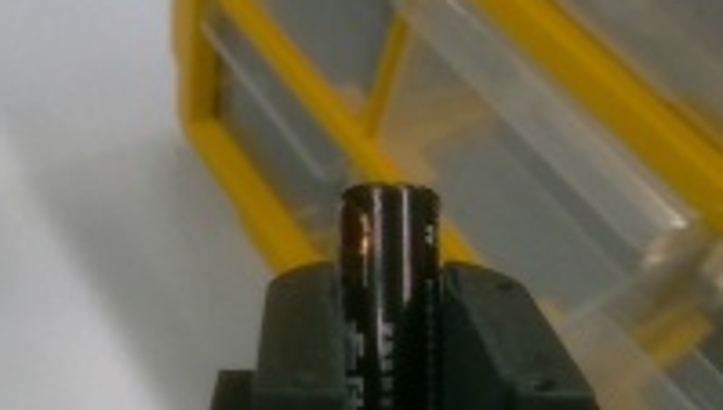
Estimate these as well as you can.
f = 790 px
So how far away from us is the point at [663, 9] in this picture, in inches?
Depth: 8.0 inches.
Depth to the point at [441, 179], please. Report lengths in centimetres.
About 29.0 centimetres from the camera.
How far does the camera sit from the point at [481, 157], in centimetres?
Its depth is about 26.9 centimetres.
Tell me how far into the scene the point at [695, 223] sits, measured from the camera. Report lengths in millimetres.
About 201 millimetres from the camera.
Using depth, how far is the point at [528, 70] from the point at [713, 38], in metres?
My estimate is 0.050 metres.
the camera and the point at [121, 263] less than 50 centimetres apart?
Yes.
